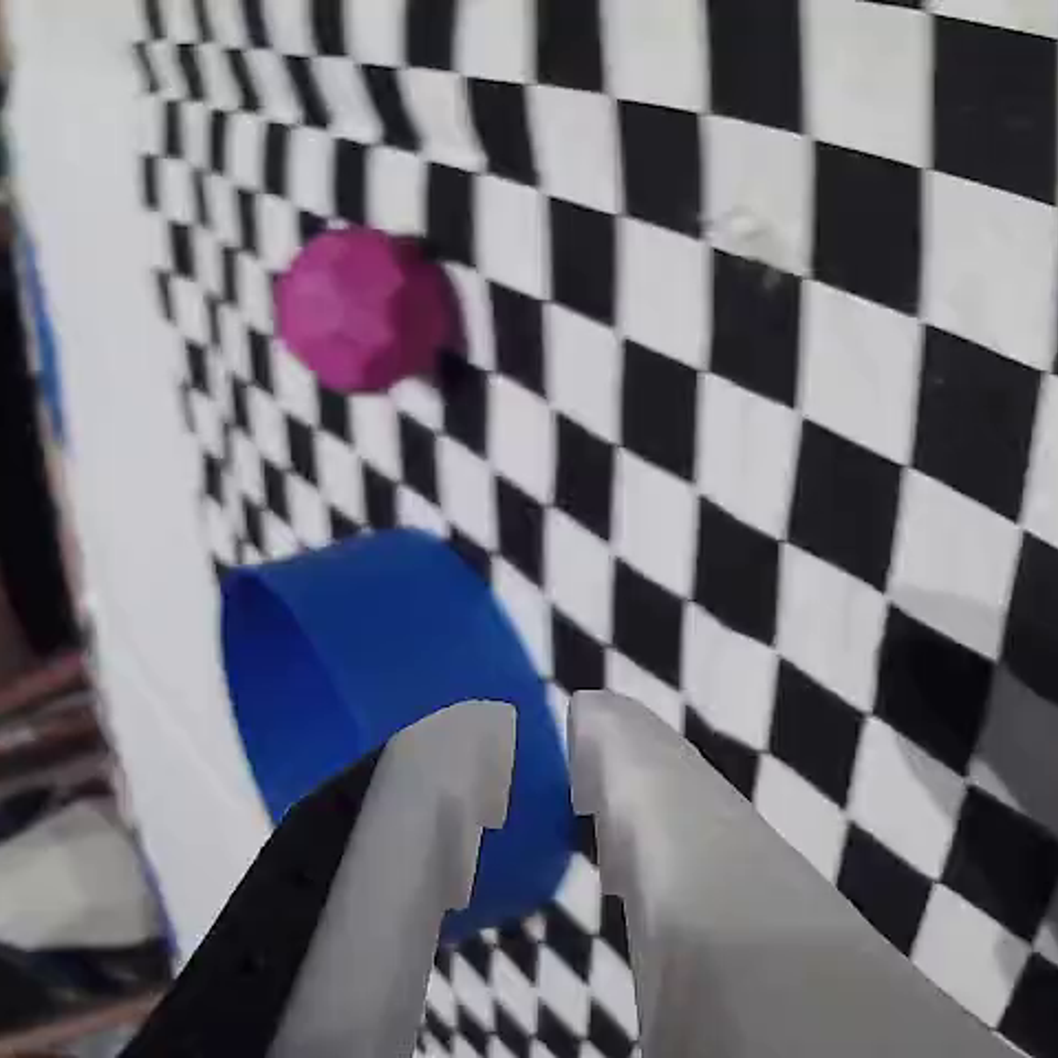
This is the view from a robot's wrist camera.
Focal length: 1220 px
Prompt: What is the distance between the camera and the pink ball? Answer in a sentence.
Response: Its depth is about 222mm.

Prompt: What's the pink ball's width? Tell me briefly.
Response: Around 34mm, I'd say.

